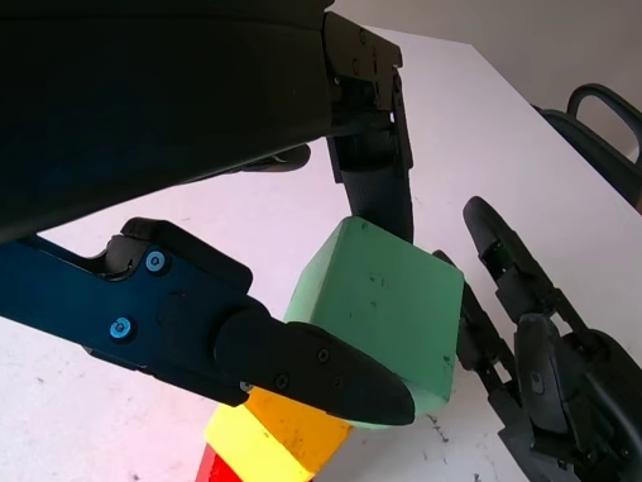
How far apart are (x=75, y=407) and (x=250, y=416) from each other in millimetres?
108

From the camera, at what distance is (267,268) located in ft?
1.092

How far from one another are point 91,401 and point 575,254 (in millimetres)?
454

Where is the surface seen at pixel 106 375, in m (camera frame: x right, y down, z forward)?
(-0.114, 0.071, 0.256)

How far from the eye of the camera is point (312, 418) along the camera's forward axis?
0.655ft

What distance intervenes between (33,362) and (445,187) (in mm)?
378

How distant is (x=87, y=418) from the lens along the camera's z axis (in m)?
0.241

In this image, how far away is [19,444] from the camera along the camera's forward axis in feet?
0.734

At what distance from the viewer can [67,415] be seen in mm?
238

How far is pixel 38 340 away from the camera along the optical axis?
252 mm

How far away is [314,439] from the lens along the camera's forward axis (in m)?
0.196

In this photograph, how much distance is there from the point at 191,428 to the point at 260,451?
0.245ft

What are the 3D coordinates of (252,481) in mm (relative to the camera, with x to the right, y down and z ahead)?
(-30, 103, 210)

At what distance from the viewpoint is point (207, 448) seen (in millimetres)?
245

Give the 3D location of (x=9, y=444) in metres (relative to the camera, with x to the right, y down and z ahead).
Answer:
(-0.147, 0.096, 0.222)

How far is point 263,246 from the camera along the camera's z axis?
0.342 meters

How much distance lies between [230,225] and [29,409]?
0.163 metres

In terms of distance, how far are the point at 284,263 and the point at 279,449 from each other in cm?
16.3
